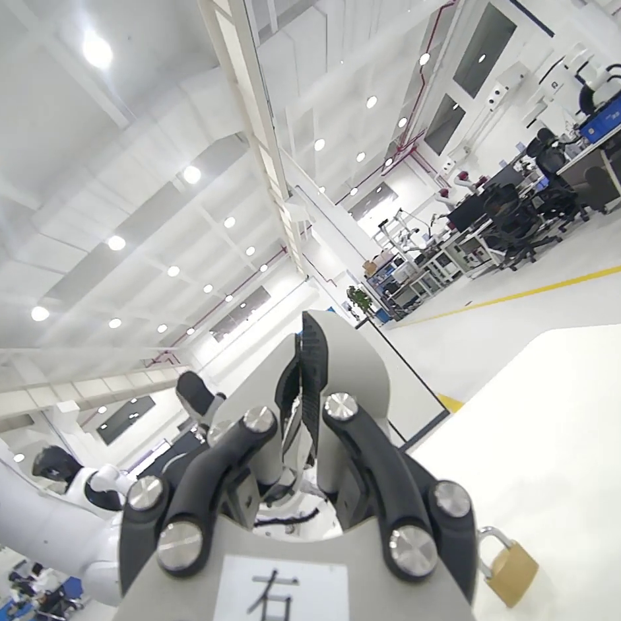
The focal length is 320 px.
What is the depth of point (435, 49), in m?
5.036
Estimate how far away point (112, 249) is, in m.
4.717
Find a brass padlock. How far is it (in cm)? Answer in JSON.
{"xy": [509, 569], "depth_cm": 25.7}
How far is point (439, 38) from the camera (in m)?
4.854
